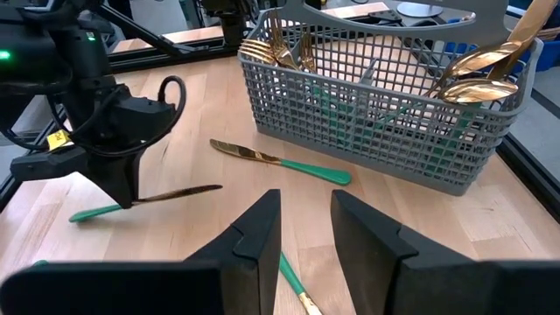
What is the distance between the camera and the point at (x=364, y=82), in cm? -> 37.4 centimetres.
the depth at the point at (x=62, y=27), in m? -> 0.257 metres.
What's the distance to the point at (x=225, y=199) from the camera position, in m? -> 0.388 metres.
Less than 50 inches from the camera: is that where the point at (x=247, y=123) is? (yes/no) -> Yes.
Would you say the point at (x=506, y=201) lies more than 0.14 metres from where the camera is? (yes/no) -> Yes.
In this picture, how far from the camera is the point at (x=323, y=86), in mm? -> 336 millimetres.
